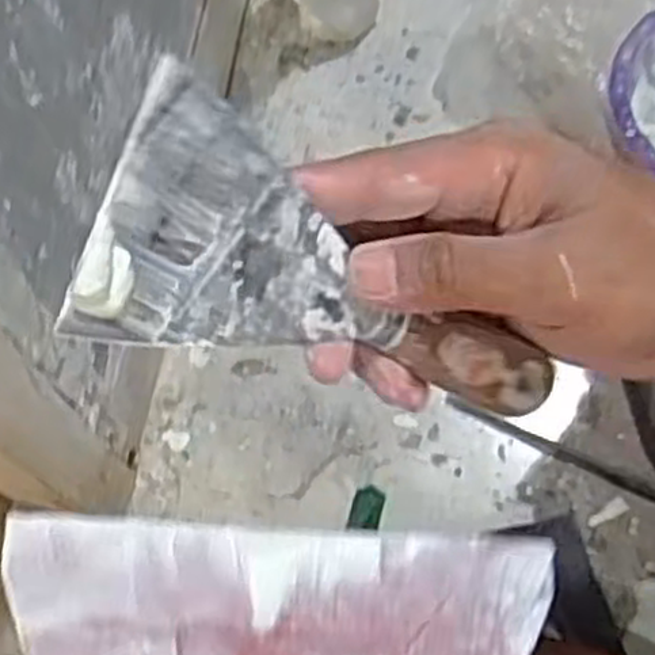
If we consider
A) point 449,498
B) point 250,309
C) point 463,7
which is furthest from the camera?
point 463,7

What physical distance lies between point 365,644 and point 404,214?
133 millimetres

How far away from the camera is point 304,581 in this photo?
0.313 meters

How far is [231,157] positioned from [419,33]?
43.5cm

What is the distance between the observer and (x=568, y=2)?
2.037 ft

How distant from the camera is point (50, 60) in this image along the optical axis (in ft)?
1.234

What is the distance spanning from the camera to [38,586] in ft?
0.997

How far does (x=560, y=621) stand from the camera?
1.711 ft

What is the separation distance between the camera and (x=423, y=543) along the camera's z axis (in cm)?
32.1

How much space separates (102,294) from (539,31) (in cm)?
43.3

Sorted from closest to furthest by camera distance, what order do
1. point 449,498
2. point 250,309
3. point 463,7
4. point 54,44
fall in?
point 250,309 → point 54,44 → point 449,498 → point 463,7

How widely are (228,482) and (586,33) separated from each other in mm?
336

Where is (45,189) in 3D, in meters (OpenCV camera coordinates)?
(-0.107, -0.052, 0.389)

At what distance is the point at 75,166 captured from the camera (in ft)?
1.348

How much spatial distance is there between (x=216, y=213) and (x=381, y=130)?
398 millimetres

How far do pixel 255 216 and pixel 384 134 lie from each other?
1.281 feet

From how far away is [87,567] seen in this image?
30.8 cm

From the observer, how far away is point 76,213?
1.375 feet

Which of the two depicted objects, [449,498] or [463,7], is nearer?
[449,498]

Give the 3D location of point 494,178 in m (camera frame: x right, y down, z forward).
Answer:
(0.048, -0.042, 0.296)

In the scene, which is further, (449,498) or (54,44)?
(449,498)

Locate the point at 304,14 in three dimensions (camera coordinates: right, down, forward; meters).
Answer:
(-0.015, -0.198, 0.673)
